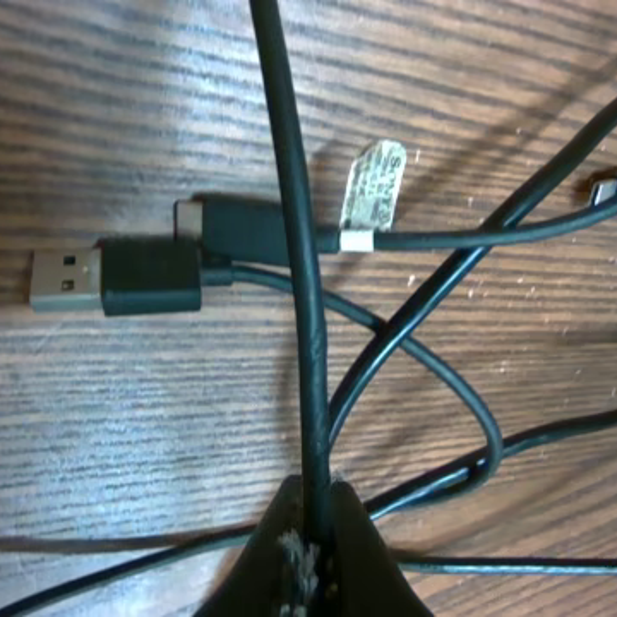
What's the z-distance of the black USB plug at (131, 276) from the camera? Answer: It's 0.102 m away.
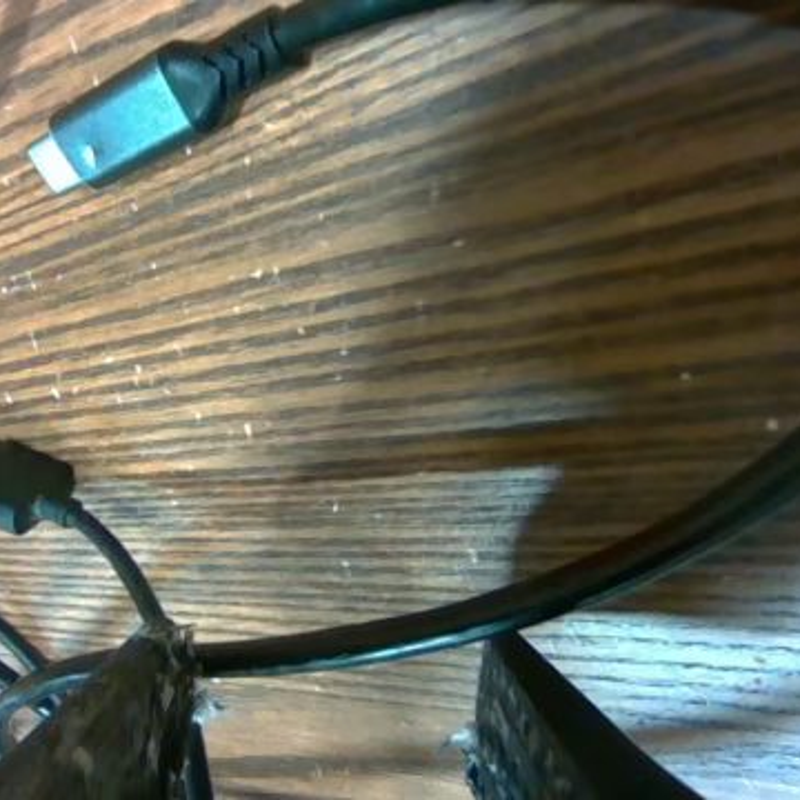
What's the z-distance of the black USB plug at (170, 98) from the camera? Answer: It's 0.087 m away.
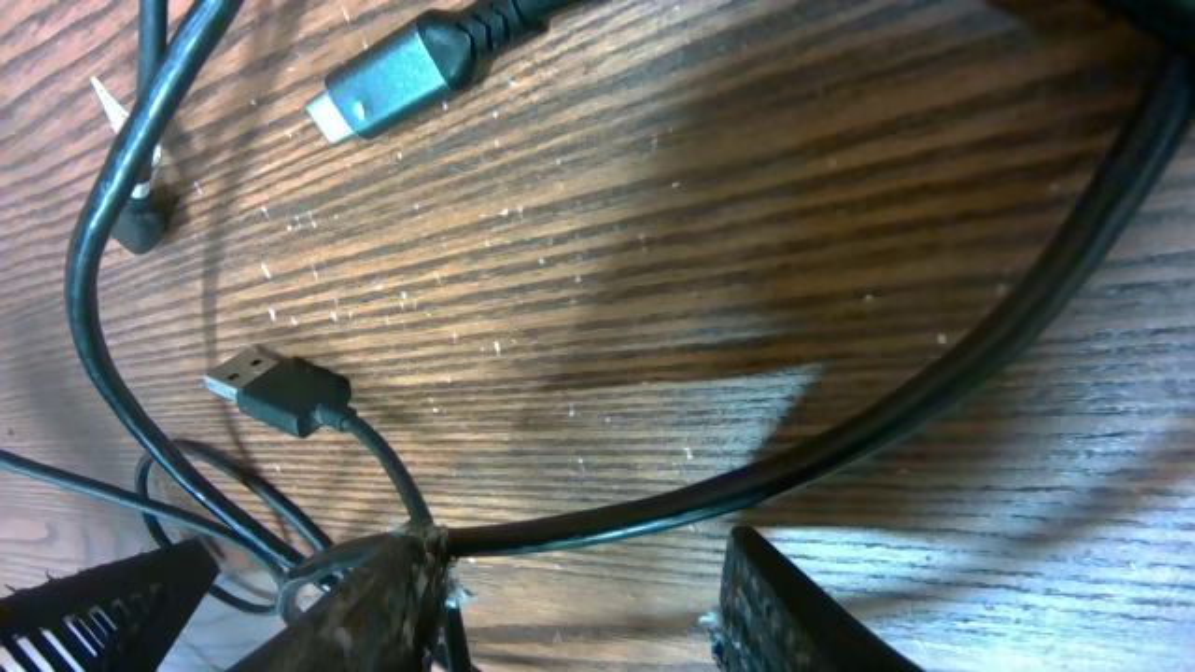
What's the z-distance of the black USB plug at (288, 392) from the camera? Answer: It's 0.130 m away.
